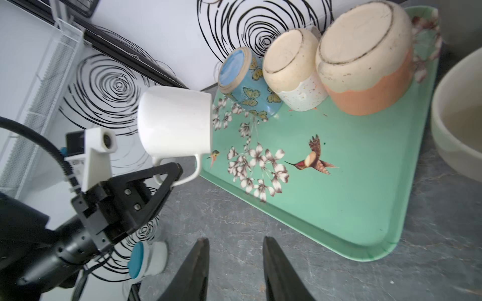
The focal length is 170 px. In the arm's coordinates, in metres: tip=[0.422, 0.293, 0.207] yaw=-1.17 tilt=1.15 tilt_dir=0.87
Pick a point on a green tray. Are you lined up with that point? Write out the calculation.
Green tray: at (347, 207)
Spot straight below the gripper: (339, 247)
Gap right in the image ≈ 0.018 m
Gap up in the image ≈ 0.042 m
Image right, in the arm's axes = (cos(yaw), sin(yaw)) = (cos(-1.17), sin(-1.17)) = (0.390, -0.921)
Image up, in the arm's axes = (-sin(yaw), cos(yaw)) = (0.921, 0.390)
Move = gap right · image right + gap up · image up = 0.018 · (0.390, -0.921) + 0.042 · (0.921, 0.390) = (0.046, 0.000) m
Target = tip + move = (0.422, 0.293) + (0.046, 0.000) = (0.468, 0.293) m
Length of the move = √(0.046² + 0.000²) = 0.046 m
Lined up (within 0.02 m)? 0.046 ≥ 0.02, so no
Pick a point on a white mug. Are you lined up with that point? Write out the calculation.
White mug: at (174, 111)
Spot straight below the gripper: (339, 247)
Gap right in the image ≈ -0.076 m
Gap up in the image ≈ 0.122 m
Image right, in the arm's axes = (cos(yaw), sin(yaw)) = (cos(-1.17), sin(-1.17)) = (0.390, -0.921)
Image up, in the arm's axes = (-sin(yaw), cos(yaw)) = (0.921, 0.390)
Move = gap right · image right + gap up · image up = -0.076 · (0.390, -0.921) + 0.122 · (0.921, 0.390) = (0.083, 0.118) m
Target = tip + move = (0.422, 0.293) + (0.083, 0.118) = (0.505, 0.411) m
Length of the move = √(0.083² + 0.118²) = 0.144 m
Lined up (within 0.02 m)? 0.144 ≥ 0.02, so no
